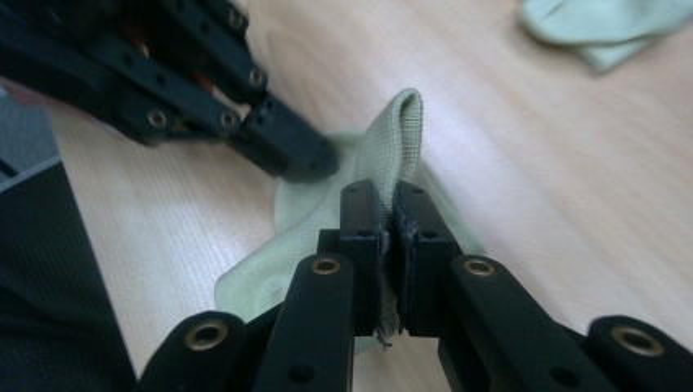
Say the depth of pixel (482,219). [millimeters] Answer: Around 155 mm.
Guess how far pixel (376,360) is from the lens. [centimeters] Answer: Around 14 cm.
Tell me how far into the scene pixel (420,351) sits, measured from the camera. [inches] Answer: Around 5 in.
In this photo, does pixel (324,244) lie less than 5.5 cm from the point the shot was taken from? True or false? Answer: False.
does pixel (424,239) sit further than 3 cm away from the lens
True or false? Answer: True.
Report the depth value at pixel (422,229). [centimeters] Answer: Around 8 cm.
